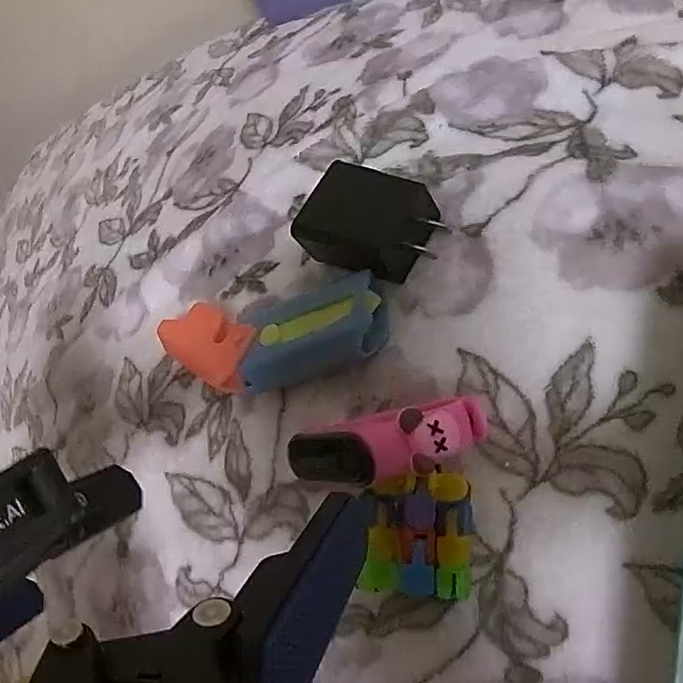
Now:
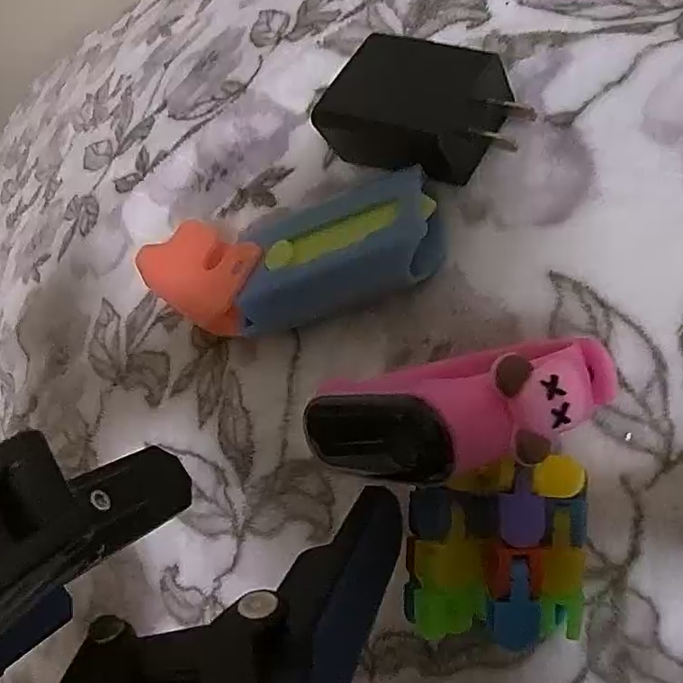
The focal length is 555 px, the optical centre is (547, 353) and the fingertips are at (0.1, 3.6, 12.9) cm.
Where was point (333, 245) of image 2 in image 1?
[308, 329]
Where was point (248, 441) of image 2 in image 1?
[248, 470]
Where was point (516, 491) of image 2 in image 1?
[416, 493]
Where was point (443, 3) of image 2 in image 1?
[390, 126]
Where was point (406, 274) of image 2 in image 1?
[358, 350]
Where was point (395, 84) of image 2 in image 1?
[351, 206]
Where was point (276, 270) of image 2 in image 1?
[268, 346]
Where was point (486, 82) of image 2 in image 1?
[416, 205]
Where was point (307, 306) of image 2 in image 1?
[290, 373]
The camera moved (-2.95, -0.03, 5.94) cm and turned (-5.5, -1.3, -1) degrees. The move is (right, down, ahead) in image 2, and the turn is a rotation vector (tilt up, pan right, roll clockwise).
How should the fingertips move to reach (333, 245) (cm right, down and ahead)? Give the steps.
In image 1: (308, 329)
Lens distortion: too large to triangulate
Estimated depth ≈ 15.1 cm
Right of the camera ≈ -6.2 cm
Down from the camera ≈ -3.2 cm
From the fingertips = (right, down, depth) − fingertips = (-6.2, -3.2, 15.1) − (0.1, 3.6, 12.9) = (-6.3, -6.8, 2.2) cm
Between the fingers? no
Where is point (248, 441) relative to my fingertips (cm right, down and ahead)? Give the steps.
In image 1: (248, 470)
Lens distortion: too large to triangulate
Estimated depth ≈ 15.5 cm
Right of the camera ≈ -9.4 cm
Down from the camera ≈ 2.8 cm
From the fingertips = (right, down, depth) − fingertips = (-9.4, 2.8, 15.5) − (0.1, 3.6, 12.9) = (-9.5, -0.8, 2.6) cm
Between the fingers? no
